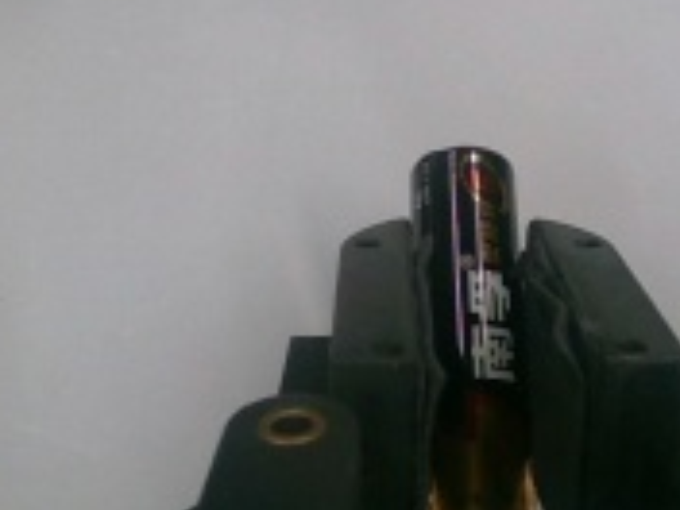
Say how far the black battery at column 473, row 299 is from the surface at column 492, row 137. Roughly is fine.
Going straight from the black battery at column 473, row 299 to the surface at column 492, row 137 covers 6 cm.

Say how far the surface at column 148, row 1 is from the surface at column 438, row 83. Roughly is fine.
Going straight from the surface at column 148, row 1 to the surface at column 438, row 83 covers 6 cm.

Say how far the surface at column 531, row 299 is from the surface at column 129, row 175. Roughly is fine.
Going straight from the surface at column 531, row 299 to the surface at column 129, row 175 covers 8 cm.

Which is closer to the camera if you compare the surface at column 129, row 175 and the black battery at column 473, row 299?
Between the surface at column 129, row 175 and the black battery at column 473, row 299, the one more in the foreground is the black battery at column 473, row 299.

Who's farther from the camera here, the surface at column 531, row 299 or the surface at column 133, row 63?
Comparing how far the surface at column 531, row 299 and the surface at column 133, row 63 are from the camera, the farther is the surface at column 133, row 63.

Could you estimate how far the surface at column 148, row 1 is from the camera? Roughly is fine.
The camera sees the surface at column 148, row 1 at a depth of 17 cm.

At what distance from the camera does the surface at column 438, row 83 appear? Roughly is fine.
As far as I can tell, the surface at column 438, row 83 is 15 cm from the camera.

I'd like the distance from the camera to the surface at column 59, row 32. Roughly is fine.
As far as I can tell, the surface at column 59, row 32 is 16 cm from the camera.

